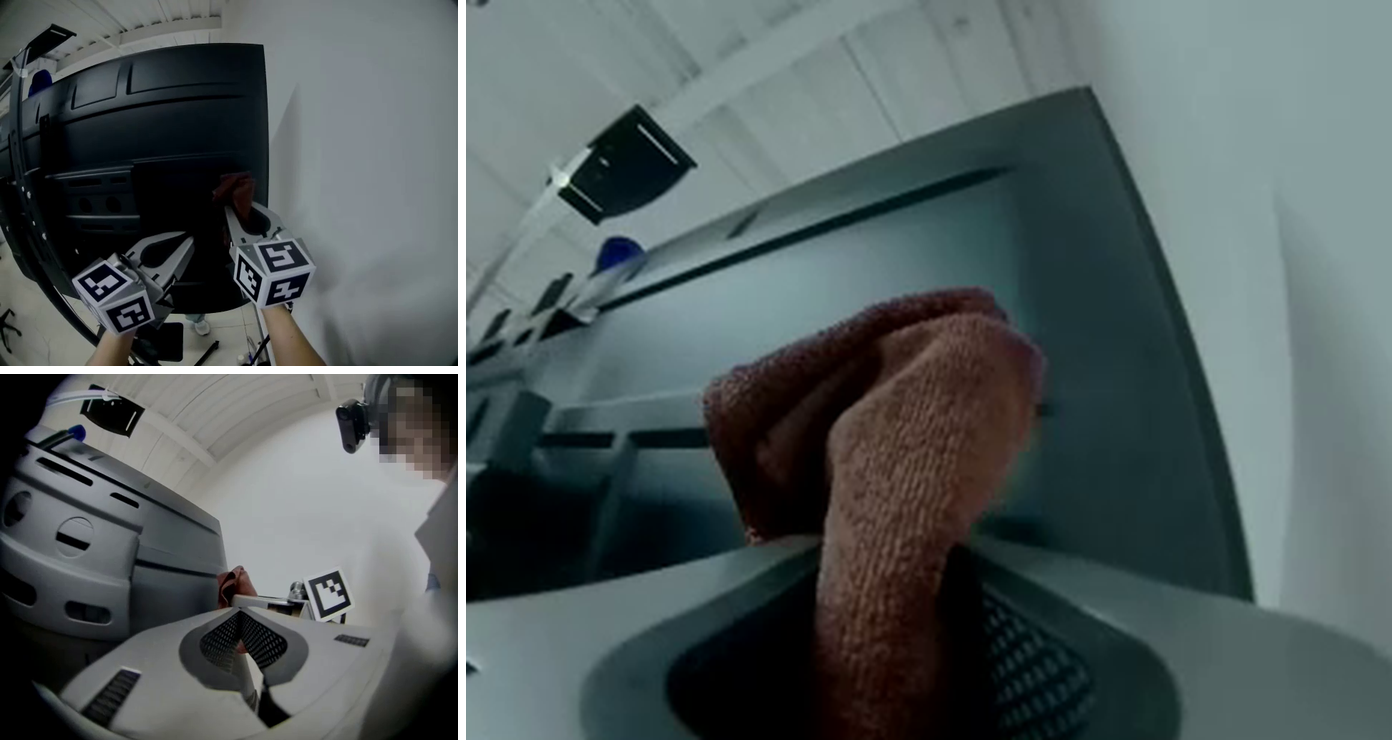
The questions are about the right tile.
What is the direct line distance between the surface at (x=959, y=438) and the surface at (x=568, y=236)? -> 2763 millimeters
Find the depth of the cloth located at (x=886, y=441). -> 93 millimeters
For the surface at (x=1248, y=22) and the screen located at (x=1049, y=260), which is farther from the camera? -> the surface at (x=1248, y=22)
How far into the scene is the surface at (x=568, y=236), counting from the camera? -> 1916 millimeters
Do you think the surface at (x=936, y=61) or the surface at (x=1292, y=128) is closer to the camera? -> the surface at (x=1292, y=128)
